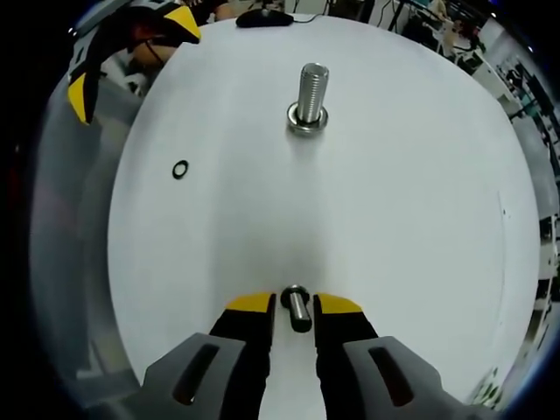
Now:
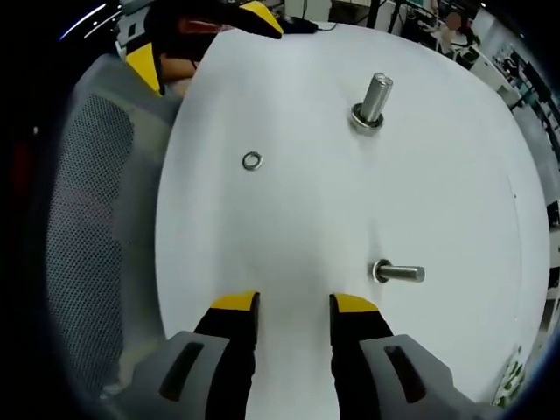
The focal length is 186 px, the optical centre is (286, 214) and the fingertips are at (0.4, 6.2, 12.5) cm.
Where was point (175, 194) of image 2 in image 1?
[122, 202]
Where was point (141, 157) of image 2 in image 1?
[102, 160]
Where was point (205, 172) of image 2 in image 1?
[144, 180]
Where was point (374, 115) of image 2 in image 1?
[314, 114]
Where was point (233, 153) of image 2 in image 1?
[166, 162]
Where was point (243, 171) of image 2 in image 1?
[173, 180]
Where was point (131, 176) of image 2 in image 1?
[93, 179]
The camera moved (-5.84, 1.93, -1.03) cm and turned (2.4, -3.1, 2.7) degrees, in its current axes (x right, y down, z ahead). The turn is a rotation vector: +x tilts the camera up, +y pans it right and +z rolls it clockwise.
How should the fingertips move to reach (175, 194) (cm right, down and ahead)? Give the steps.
Match in image 1: (122, 202)
Lens distortion: too large to triangulate
Depth ≈ 16.3 cm
Right of the camera ≈ -11.2 cm
Down from the camera ≈ -2.0 cm
From the fingertips = (right, down, depth) − fingertips = (-11.2, -2.0, 16.3) − (0.4, 6.2, 12.5) = (-11.6, -8.2, 3.8) cm
Between the fingers? no
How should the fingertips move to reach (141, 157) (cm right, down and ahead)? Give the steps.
Match in image 1: (102, 160)
Lens distortion: too large to triangulate
Depth ≈ 17.1 cm
Right of the camera ≈ -18.0 cm
Down from the camera ≈ -7.0 cm
From the fingertips = (right, down, depth) − fingertips = (-18.0, -7.0, 17.1) − (0.4, 6.2, 12.5) = (-18.4, -13.2, 4.6) cm
Between the fingers? no
